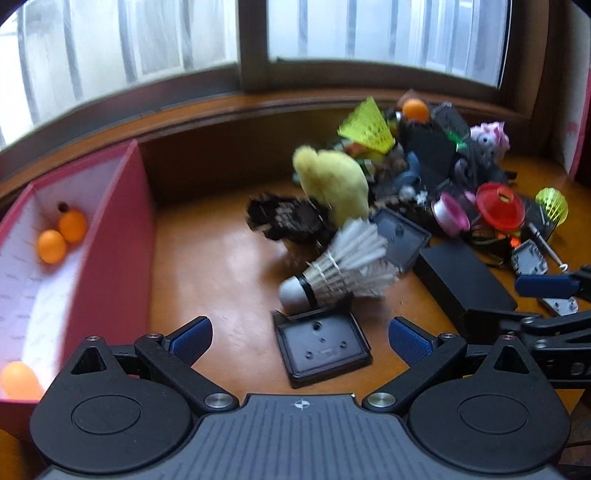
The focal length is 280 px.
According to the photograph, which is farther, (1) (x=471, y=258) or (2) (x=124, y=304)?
(1) (x=471, y=258)

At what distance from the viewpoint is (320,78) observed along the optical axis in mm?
389

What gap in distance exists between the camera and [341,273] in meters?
0.190

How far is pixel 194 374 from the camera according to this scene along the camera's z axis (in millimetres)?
70

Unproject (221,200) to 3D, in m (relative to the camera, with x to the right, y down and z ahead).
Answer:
(-0.095, -0.061, 0.316)

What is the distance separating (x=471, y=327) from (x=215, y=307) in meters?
0.185

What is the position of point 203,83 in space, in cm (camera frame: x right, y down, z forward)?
(-15.4, -26.4, 35.5)

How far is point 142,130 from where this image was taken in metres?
0.268

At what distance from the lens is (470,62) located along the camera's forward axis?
0.585 metres

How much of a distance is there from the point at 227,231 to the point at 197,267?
0.053 metres

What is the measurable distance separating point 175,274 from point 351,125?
24.9cm

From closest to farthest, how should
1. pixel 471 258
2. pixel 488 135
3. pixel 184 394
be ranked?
pixel 184 394
pixel 471 258
pixel 488 135

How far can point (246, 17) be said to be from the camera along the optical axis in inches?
10.99

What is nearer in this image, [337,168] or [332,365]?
[332,365]

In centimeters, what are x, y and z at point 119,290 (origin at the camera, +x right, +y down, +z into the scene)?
(-12.3, 2.6, 15.6)

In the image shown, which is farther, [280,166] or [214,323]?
[280,166]

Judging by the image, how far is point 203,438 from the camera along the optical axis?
0.147 ft

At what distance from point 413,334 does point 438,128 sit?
37.8cm

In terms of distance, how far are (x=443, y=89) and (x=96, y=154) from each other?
0.644 metres

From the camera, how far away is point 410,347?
0.107 metres

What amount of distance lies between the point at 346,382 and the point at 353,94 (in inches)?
15.02

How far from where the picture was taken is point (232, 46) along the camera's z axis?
409 mm

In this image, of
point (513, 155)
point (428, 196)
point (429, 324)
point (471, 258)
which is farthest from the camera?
point (513, 155)
